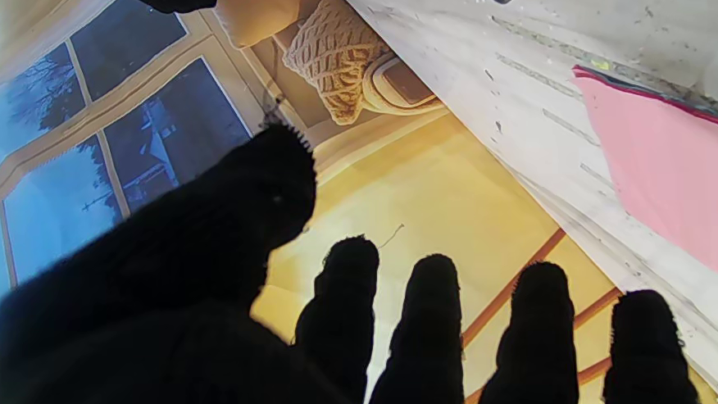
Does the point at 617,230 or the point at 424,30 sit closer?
the point at 617,230

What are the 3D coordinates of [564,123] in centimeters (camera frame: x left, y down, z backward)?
(-15.7, -6.0, -32.8)

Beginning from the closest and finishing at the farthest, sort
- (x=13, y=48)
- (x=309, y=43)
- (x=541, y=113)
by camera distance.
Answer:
(x=541, y=113), (x=309, y=43), (x=13, y=48)

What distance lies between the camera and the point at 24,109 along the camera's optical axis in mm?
855

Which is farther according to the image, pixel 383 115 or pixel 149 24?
pixel 149 24

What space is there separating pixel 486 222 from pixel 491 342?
0.145 meters

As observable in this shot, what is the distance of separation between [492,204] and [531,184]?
72mm

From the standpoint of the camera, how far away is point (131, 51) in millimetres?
832

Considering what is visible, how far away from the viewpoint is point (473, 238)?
553 millimetres

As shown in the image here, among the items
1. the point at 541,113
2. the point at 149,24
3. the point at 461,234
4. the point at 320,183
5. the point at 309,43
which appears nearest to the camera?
the point at 541,113

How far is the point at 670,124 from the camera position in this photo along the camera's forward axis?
0.727ft

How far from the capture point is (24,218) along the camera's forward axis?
745 millimetres

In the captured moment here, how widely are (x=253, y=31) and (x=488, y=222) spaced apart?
50.7 cm

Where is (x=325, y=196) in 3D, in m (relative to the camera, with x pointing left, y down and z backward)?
(0.043, -0.009, -0.610)

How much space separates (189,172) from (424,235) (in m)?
0.368

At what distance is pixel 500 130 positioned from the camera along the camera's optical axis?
48.7cm

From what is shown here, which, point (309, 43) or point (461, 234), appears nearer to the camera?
point (461, 234)

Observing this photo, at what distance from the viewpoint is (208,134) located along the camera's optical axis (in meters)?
0.708

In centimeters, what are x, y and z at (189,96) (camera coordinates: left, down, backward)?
(27.5, -17.4, -74.9)

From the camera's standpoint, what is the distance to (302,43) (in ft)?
2.413

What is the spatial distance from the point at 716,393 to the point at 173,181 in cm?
72.6

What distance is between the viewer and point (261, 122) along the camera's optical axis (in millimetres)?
688

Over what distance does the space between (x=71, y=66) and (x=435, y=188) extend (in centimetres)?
73.7
